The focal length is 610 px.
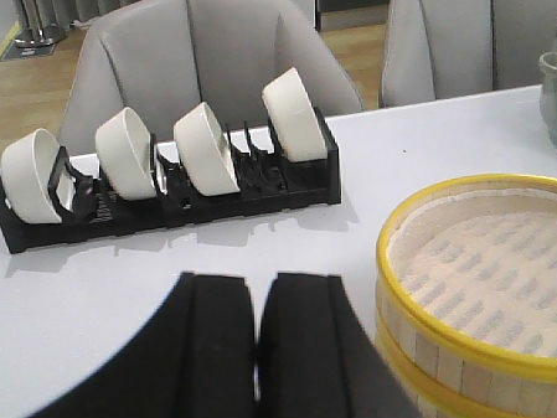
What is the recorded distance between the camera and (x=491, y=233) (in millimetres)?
533

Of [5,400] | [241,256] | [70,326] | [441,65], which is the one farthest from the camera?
[441,65]

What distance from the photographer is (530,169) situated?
0.78 meters

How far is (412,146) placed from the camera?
2.794ft

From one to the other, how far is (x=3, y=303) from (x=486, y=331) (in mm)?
487

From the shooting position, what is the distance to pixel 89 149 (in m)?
0.93

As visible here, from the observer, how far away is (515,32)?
3.607 ft

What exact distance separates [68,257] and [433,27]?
2.411 feet

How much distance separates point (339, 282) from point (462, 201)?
0.46 metres

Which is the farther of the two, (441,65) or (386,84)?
(441,65)

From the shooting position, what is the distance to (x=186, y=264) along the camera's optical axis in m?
0.68

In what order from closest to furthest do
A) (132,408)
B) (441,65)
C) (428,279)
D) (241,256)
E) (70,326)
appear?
(132,408)
(428,279)
(70,326)
(241,256)
(441,65)

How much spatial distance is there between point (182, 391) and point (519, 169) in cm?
77.6

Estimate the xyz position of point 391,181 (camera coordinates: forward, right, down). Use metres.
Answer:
(0.784, 0.145, -0.035)

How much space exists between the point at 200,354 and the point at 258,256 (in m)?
0.59

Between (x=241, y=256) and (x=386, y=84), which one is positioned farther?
(x=386, y=84)

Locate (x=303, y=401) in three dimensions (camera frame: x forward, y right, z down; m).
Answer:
(0.080, 0.003, 0.025)

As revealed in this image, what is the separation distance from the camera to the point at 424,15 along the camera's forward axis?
1.06m

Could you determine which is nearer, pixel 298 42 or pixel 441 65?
pixel 298 42

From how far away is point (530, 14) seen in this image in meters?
1.09

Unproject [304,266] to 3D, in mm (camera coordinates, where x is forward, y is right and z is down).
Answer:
(663, 28, 62)

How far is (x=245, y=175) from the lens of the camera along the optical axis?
76.8 centimetres

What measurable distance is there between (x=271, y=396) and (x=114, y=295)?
23.41 inches
